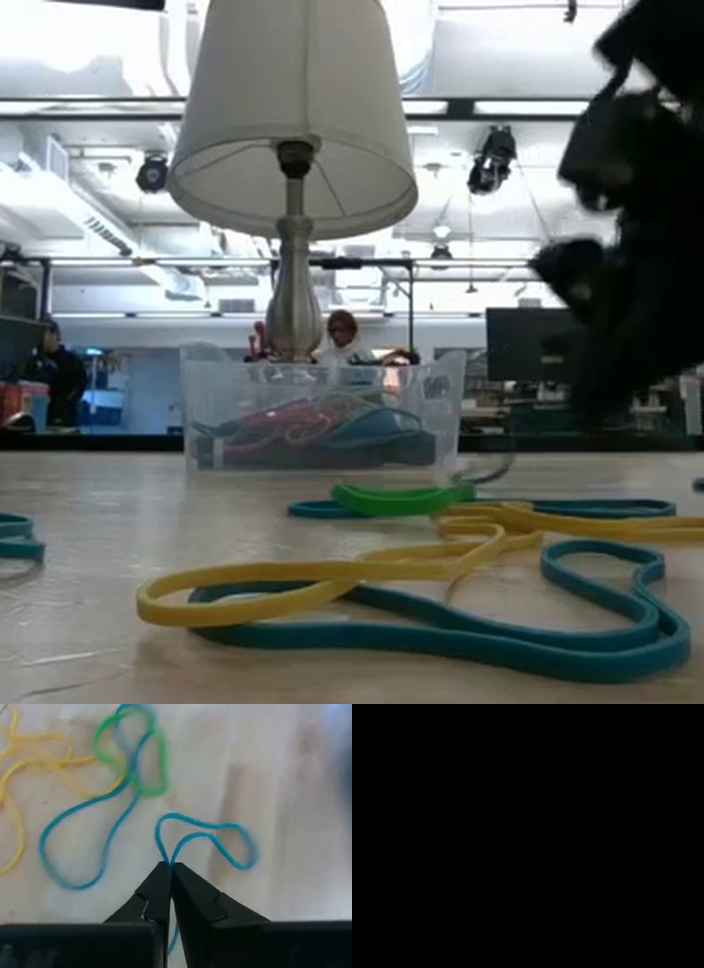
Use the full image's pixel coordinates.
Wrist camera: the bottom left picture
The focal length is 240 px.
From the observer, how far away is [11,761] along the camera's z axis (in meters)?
0.14

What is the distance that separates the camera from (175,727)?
18.4 centimetres

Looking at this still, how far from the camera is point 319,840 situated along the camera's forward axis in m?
0.18

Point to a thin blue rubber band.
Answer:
(203, 835)

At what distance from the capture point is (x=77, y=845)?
138 millimetres

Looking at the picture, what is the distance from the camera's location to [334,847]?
0.18m

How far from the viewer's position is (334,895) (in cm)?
17.1

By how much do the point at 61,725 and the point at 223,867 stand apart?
148mm

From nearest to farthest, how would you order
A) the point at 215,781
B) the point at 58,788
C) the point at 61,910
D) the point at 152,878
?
1. the point at 152,878
2. the point at 61,910
3. the point at 58,788
4. the point at 215,781

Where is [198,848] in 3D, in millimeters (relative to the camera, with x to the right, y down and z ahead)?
(14, 8, 157)

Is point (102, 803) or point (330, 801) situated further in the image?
point (330, 801)

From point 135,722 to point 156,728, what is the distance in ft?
0.05

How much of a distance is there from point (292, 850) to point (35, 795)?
0.577 feet

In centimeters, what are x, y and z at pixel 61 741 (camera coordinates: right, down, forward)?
(-7.8, -6.5, 15.6)

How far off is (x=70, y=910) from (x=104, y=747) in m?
0.11

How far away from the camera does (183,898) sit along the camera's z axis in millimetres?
88

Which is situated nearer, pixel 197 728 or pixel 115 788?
pixel 115 788

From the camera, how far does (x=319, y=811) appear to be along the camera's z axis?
19.1cm
